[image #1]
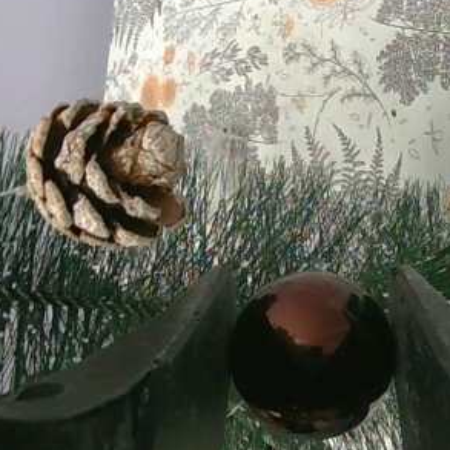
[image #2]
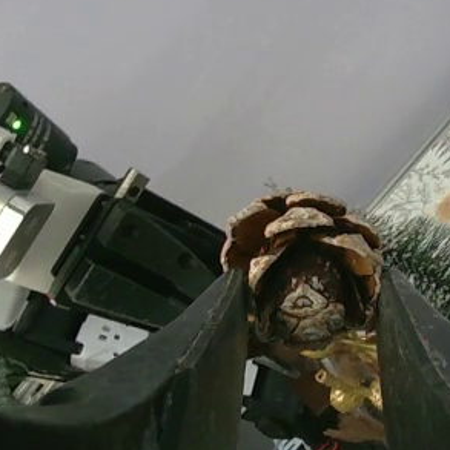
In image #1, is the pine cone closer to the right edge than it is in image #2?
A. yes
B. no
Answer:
B. no
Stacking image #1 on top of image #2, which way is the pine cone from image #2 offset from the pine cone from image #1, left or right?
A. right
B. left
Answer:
A. right
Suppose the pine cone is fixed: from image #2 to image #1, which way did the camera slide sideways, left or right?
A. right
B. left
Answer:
A. right
